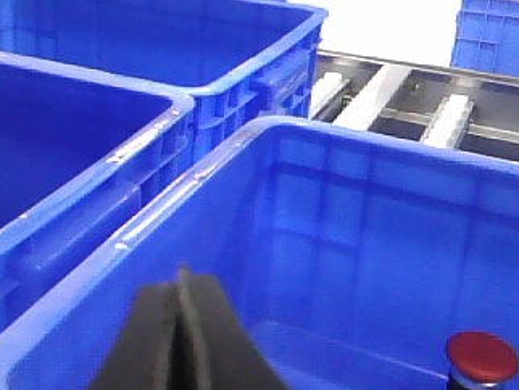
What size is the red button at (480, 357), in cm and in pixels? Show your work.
Actual size: about 3.8 cm
Endpoints: (448, 357), (518, 357)
Size in pixels = 518 - 448 = 70 px
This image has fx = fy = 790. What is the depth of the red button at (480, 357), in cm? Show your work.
Depth = focal length * actual size / size in pixels = 790 * 3.8 / 70 = 42.9 cm
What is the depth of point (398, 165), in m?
0.501
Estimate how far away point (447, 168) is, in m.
0.487
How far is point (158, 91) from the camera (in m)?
0.572
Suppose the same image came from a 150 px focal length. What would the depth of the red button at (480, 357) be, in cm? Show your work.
Depth = focal length * actual size / size in pixels = 150 * 3.8 / 70 = 8.1 cm
